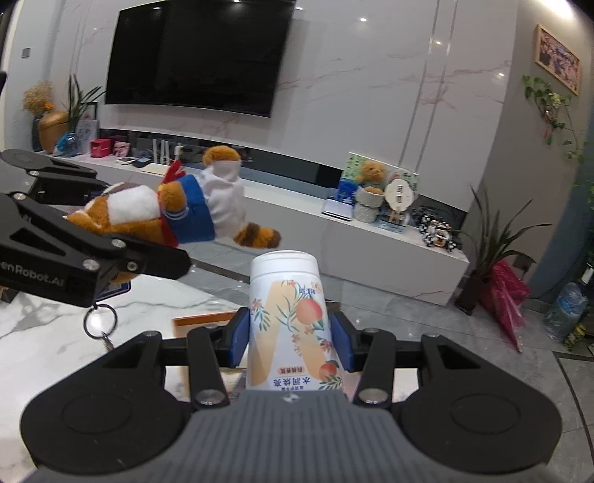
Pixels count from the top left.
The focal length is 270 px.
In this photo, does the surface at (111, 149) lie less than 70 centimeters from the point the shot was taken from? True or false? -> false
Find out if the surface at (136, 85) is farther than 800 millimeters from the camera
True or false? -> true
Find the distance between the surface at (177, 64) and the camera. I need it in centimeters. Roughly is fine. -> 119 centimeters
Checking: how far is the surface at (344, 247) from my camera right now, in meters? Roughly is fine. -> 1.34 meters
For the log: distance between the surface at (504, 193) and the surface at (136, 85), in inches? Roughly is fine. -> 91 inches
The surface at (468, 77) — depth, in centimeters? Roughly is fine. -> 102 centimeters
